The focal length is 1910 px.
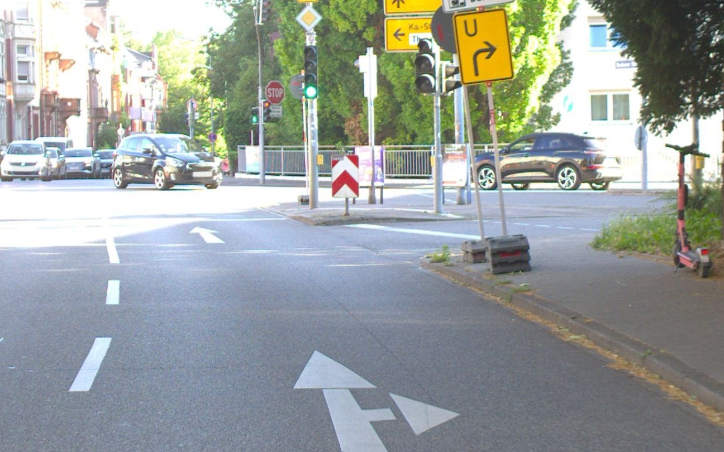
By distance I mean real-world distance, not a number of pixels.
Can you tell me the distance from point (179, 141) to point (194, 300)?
3849 cm

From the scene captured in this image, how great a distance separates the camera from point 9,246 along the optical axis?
23.0m

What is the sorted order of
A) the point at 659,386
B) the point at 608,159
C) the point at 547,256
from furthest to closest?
the point at 608,159 > the point at 547,256 > the point at 659,386

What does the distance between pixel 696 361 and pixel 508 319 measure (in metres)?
3.20

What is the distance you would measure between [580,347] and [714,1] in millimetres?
7747

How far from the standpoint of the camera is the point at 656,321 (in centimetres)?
1345

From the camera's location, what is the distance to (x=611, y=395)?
10570 millimetres

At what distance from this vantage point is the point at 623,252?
764 inches

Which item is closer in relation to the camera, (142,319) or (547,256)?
(142,319)

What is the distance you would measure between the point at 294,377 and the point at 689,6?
29.7 ft

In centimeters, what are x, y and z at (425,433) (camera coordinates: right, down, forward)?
(30, 99, 925)

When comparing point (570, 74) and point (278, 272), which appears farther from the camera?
point (570, 74)

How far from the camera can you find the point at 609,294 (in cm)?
1528

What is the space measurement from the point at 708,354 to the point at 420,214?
1898 centimetres

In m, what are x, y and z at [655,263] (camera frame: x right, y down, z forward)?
(2.69, 0.34, 17.66)

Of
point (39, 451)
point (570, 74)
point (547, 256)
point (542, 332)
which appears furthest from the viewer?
point (570, 74)

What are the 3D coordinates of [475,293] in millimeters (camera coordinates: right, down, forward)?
(977, 581, 16485)

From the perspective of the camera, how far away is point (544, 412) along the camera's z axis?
9.86m

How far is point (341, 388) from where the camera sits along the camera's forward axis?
10843 mm

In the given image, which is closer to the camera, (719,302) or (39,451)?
(39,451)

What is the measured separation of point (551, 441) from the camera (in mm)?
8984

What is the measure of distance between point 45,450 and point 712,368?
165 inches

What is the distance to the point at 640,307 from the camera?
563 inches
